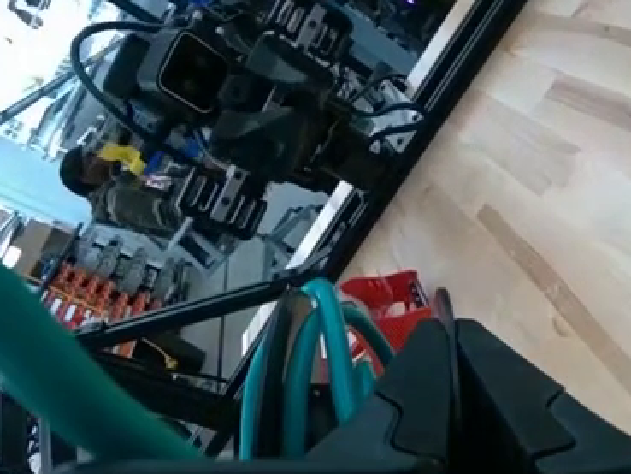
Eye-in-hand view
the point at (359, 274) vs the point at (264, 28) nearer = point at (264, 28)
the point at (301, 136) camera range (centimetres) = 36.3
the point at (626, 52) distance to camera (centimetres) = 35.4
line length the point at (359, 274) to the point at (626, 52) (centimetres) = 33.6
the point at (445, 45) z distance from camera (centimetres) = 60.8
